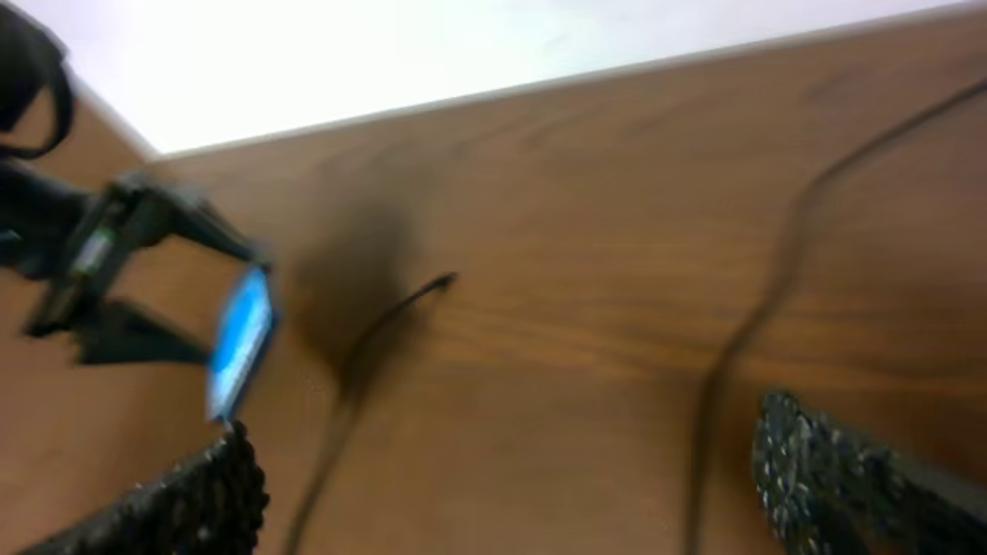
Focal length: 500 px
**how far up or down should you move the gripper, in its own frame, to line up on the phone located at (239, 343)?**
2.8 inches down

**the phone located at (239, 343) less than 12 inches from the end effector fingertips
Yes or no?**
yes

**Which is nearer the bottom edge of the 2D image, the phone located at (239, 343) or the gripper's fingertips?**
the gripper's fingertips

